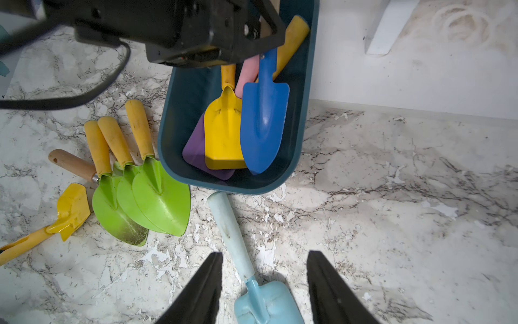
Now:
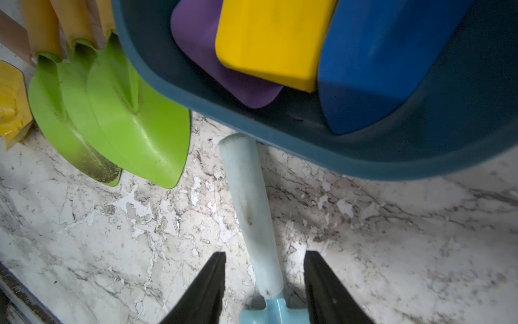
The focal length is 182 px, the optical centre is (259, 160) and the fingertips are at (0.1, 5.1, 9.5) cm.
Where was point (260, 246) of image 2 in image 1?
[236, 249]
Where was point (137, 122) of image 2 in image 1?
[160, 199]
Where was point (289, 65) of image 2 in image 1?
[234, 156]
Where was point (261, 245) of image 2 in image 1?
[236, 249]
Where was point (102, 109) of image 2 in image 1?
[140, 196]
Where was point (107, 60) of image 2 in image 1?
[144, 171]
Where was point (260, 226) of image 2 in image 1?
[234, 238]
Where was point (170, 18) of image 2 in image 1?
[182, 151]
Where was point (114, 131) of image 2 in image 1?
[147, 207]
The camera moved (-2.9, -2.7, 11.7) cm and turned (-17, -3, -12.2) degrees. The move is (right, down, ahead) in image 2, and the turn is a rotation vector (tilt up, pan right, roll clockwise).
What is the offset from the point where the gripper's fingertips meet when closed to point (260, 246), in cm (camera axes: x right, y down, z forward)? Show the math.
Same point in image 1: (236, 249)
Lens distortion: small
Corrected for the turn = (236, 249) rotated by (17, 3, 12.2) degrees = (236, 184)
Shift in y = 184 − 246 = -62 px
Pixels from centre = 184 − 160 = 24 px
Depth = (focal length × move down − pixels from centre × move ahead) / shift = (182 × (-2.7) − 24 × 11.7) / (-62) = (-491.4 − 280.8) / (-62) = -772.2 / (-62) = 12.5 cm
Right of the camera ≈ 0.0 cm
Down from the camera ≈ 5.5 cm
Offset = (right, down, depth) − fingertips = (0.0, 5.5, 12.5) − (0.1, 5.1, 9.5) = (-0.1, 0.4, 3.0) cm
Would the fingertips close on that exact spot? no
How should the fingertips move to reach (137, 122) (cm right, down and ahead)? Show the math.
Same point in image 1: (160, 199)
Lens distortion: small
Corrected for the turn = (160, 199) rotated by (17, 3, 12.2) degrees = (172, 124)
Shift in x = 172 − 137 = 35 px
Pixels from centre = 172 − 259 = -87 px
Depth = (focal length × move right − pixels from centre × move ahead) / shift = (182 × (-2.9) − (-87) × 11.7) / 35 = (-527.8 − (-1017.9)) / 35 = 490.1 / 35 = 14.0 cm
Right of the camera ≈ -9.4 cm
Down from the camera ≈ -2.8 cm
Offset = (right, down, depth) − fingertips = (-9.4, -2.8, 14.0) − (0.1, 5.1, 9.5) = (-9.5, -7.9, 4.5) cm
Would the fingertips close on that exact spot? no
